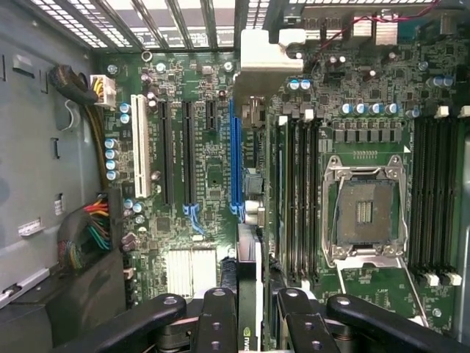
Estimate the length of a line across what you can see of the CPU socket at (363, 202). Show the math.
Physical size ≈ 8.0 cm
Endpoints: (363, 166), (364, 255)
Size in pixels = sqrt((364 - 363)^2 + (255 - 166)^2) = 89 px
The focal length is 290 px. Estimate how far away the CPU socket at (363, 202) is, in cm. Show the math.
Distance = focal length * physical size / size in pixels = 290 * 8.0 / 89 = 26.1 cm
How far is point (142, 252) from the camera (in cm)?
26.4
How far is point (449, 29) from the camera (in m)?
0.224
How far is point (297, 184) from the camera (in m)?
0.258
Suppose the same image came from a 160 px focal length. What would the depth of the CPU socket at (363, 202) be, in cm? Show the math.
Distance = focal length * physical size / size in pixels = 160 * 8.0 / 89 = 14.4 cm
